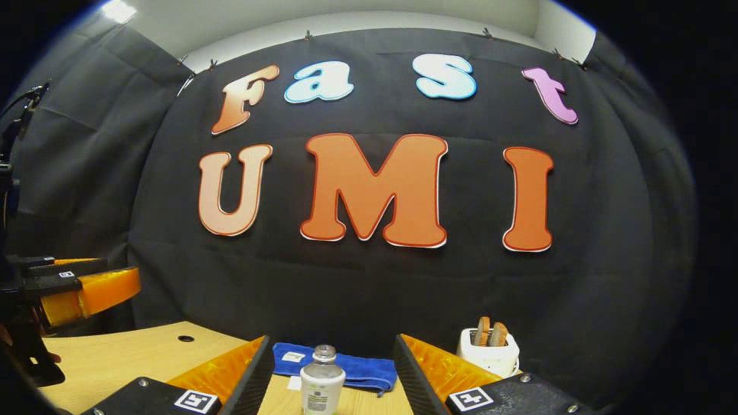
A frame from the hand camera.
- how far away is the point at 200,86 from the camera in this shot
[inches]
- About 32.9 in.
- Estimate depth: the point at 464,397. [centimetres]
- About 6.0 cm.
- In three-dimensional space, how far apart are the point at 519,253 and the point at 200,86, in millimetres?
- About 1427 mm.
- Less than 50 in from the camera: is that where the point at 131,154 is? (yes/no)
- Yes.
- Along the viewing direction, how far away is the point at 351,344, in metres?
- About 0.518 m.
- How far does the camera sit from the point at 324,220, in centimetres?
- About 57.2 cm.
